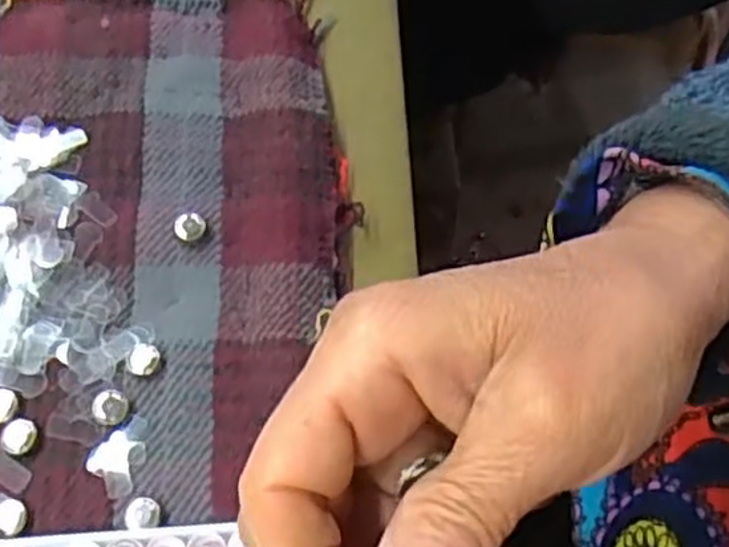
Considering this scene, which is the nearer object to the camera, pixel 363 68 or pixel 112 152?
pixel 112 152

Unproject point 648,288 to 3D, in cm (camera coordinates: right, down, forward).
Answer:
(6.4, 0.3, 19.6)

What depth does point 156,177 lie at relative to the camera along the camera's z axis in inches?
12.43

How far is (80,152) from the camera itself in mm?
321

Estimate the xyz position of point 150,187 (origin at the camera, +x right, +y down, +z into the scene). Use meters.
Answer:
(-0.077, -0.031, 0.313)

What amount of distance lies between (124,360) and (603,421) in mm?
163

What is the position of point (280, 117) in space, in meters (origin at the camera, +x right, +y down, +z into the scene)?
(-0.032, -0.059, 0.330)

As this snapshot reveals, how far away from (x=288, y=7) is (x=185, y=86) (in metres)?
0.061

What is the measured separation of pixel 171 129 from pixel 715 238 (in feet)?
0.652

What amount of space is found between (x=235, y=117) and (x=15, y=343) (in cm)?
11.6

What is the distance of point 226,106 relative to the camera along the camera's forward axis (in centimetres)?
33.5

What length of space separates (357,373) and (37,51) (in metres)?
0.230

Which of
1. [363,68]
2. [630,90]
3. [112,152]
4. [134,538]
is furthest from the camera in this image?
[630,90]

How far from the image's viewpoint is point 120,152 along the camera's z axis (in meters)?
0.321

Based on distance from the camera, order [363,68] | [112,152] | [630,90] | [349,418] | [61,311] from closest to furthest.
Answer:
[349,418] → [61,311] → [112,152] → [363,68] → [630,90]

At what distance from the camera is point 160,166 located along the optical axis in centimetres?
31.8

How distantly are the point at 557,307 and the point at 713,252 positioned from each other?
5.3 centimetres

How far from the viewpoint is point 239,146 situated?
0.324m

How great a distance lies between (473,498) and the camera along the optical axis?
179 millimetres

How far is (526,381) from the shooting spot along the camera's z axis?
177mm

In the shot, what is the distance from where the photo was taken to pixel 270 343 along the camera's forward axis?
286mm

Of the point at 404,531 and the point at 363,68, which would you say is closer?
the point at 404,531
